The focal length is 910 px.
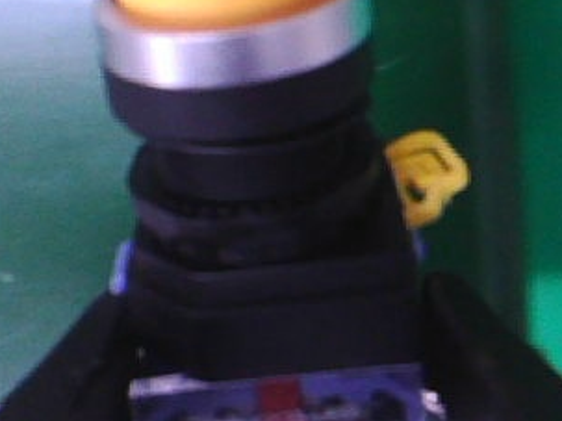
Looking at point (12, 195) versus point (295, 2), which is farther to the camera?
point (12, 195)

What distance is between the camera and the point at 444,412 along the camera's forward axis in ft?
0.28

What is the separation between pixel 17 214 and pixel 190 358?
0.355 ft

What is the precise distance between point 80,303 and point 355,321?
0.351ft

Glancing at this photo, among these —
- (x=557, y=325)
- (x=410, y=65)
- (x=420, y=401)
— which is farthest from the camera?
(x=557, y=325)

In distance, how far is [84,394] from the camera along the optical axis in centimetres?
9.1

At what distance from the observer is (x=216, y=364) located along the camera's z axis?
0.10 m

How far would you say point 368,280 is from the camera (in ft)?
0.34

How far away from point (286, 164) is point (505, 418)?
33 mm

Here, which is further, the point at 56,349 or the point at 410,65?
the point at 410,65

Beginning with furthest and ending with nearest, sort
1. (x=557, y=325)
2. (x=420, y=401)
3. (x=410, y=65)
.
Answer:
1. (x=557, y=325)
2. (x=410, y=65)
3. (x=420, y=401)

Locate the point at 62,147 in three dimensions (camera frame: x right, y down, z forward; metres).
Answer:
(-0.045, -0.013, 0.187)

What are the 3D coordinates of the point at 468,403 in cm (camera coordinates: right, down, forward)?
(1.7, 1.7, 8.6)

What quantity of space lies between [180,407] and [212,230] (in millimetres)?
20

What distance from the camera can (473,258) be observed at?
0.19 metres

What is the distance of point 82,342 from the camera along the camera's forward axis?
0.328ft

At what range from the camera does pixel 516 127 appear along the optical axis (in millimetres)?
184

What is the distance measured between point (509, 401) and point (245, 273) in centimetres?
3.1

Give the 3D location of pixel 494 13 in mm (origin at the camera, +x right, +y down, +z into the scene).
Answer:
(42, -38, 176)

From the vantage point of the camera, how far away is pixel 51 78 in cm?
18.1

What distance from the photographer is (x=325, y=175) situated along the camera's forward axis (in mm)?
100

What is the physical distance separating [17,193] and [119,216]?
2.2 cm
